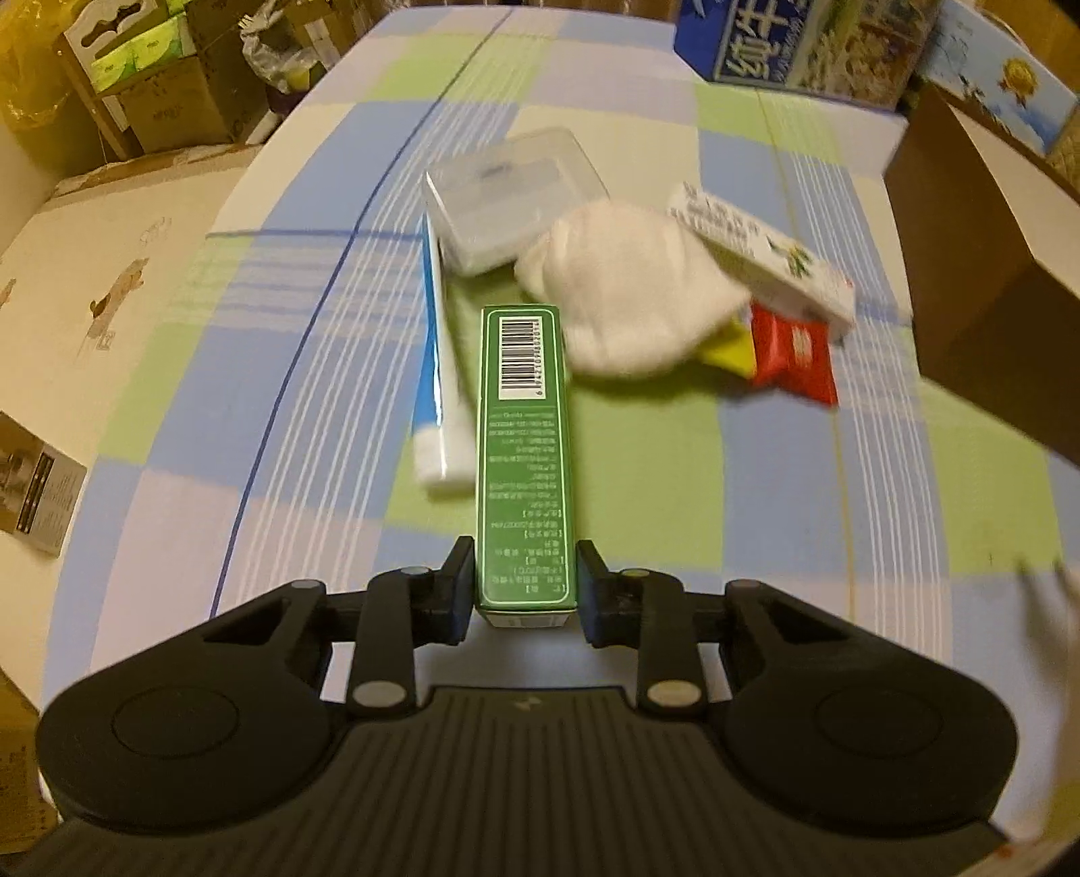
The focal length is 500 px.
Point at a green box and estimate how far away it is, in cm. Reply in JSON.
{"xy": [526, 585], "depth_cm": 13.4}
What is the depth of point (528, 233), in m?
0.23
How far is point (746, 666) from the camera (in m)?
0.07
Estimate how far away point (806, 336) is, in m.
0.23
